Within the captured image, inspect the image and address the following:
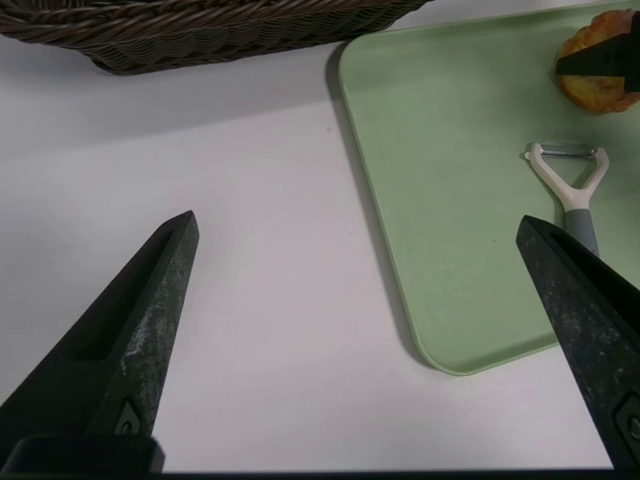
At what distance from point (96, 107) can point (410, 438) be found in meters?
0.327

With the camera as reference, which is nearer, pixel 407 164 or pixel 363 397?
pixel 363 397

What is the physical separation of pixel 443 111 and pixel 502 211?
3.71 inches

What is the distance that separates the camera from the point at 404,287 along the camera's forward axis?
30.8 centimetres

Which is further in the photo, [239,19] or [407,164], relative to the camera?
[407,164]

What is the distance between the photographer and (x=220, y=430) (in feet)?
0.925

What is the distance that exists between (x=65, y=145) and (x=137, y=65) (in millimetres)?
76

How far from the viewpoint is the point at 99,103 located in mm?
316

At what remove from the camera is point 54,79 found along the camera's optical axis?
1.034 ft

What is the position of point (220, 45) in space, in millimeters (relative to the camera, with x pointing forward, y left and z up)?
(303, 70, 137)

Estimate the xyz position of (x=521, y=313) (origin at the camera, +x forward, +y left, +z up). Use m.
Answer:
(0.323, -0.153, -0.055)

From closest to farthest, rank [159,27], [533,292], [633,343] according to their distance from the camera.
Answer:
[633,343] < [159,27] < [533,292]

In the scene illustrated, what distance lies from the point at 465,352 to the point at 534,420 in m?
0.072

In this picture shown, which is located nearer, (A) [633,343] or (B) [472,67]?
(A) [633,343]

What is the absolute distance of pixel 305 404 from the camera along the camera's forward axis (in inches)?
11.50

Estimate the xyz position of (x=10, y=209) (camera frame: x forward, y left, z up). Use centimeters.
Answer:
(29.3, 21.1, 2.1)

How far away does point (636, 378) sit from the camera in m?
0.075

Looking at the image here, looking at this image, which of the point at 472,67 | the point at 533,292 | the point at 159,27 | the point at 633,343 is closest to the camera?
the point at 633,343

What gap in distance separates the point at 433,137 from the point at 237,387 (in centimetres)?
23.8

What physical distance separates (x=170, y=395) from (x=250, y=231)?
122 mm

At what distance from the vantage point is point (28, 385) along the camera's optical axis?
0.225ft

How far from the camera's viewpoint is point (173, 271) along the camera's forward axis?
4.00 inches

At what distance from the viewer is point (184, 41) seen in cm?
27.6
